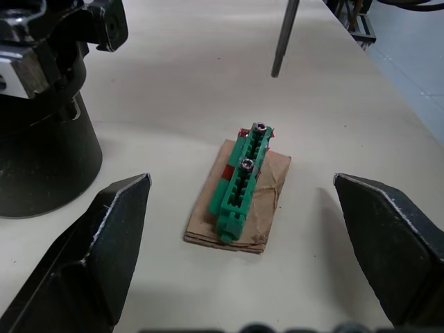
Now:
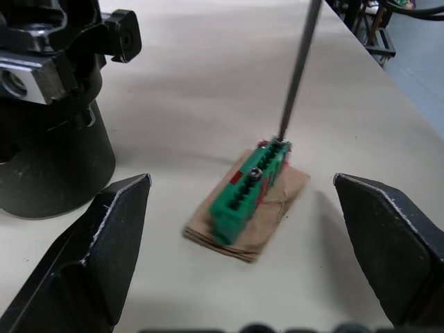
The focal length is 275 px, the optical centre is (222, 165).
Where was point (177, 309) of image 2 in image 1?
[174, 304]
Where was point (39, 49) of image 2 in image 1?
[18, 39]
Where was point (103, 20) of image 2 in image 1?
[86, 4]
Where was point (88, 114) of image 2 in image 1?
[73, 107]
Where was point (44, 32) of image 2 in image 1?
[23, 20]
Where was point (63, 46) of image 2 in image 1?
[44, 34]
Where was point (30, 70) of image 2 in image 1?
[10, 61]
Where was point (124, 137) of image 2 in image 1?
[110, 129]
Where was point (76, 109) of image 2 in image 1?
[60, 102]
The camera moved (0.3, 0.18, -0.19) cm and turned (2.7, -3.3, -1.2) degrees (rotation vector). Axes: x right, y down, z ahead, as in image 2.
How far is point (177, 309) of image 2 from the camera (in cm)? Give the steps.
Same point in image 1: (174, 304)
Lens distortion: small
Without the rotation = (174, 304) rotated by (-2.7, 3.3, 1.2) degrees = (186, 318)
Shift in x = 186 − 177 = 9 px, too small to triangulate
Estimated depth ≈ 7.7 cm
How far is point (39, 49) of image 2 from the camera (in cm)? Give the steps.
Same point in image 1: (18, 39)
Lens distortion: small
Without the rotation = (18, 39) rotated by (-2.7, 3.3, 1.2) degrees = (48, 55)
Shift in x = 48 − 39 = 9 px, too small to triangulate
Estimated depth ≈ 6.0 cm
